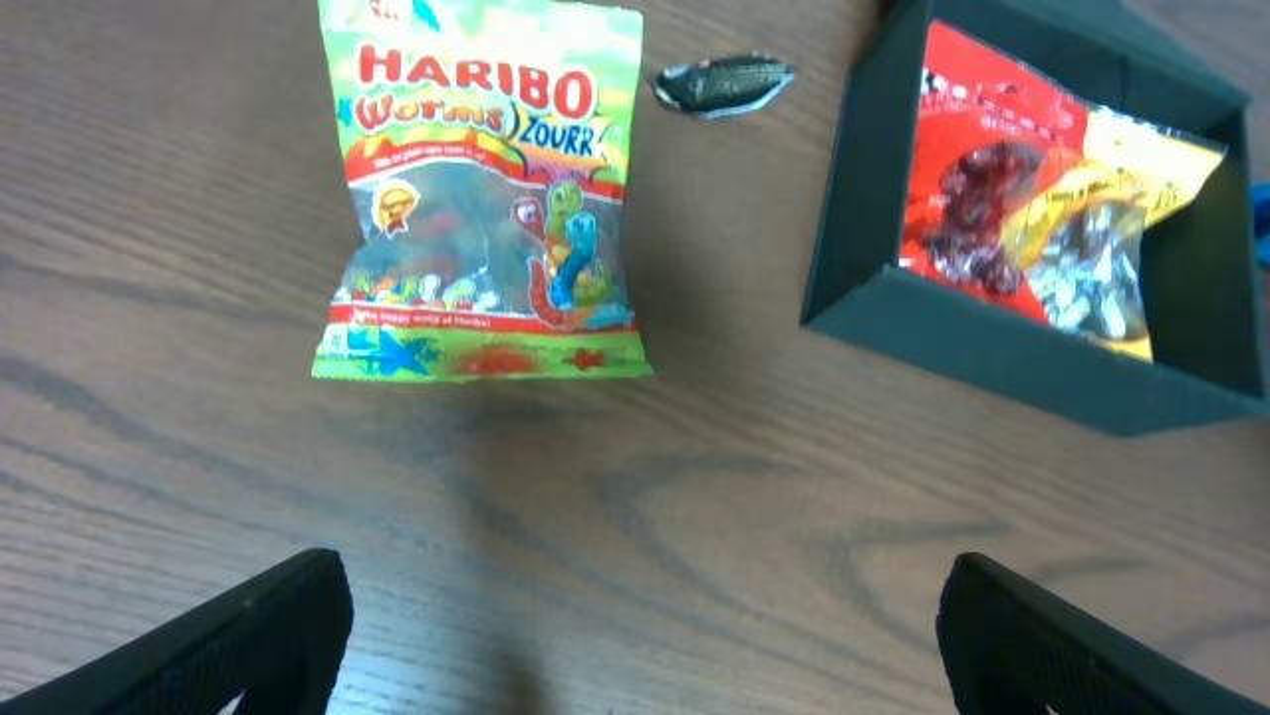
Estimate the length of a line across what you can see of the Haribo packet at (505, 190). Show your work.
Actual span ≈ 12.5 cm
Endpoints: (350, 190), (624, 190)
Span in the image = 624 − 350 = 274 px
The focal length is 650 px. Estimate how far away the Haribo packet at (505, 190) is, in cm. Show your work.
Depth = focal length × actual span ÷ span in the image = 650 × 12.5 ÷ 274 = 29.7 cm
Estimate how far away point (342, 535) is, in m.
0.265
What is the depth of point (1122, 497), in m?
0.353
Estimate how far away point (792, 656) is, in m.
0.291
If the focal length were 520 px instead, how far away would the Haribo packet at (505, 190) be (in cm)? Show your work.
Depth = focal length × actual span ÷ span in the image = 520 × 12.5 ÷ 274 = 23.7 cm
